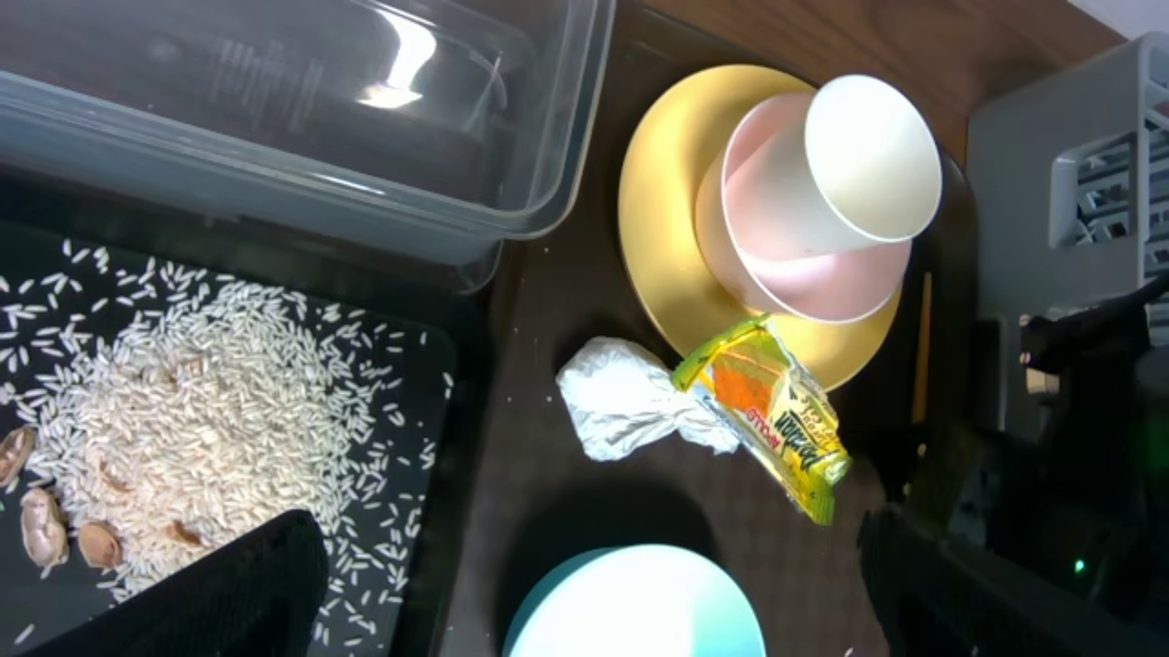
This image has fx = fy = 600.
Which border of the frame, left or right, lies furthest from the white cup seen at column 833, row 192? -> left
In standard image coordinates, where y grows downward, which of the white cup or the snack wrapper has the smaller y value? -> the white cup
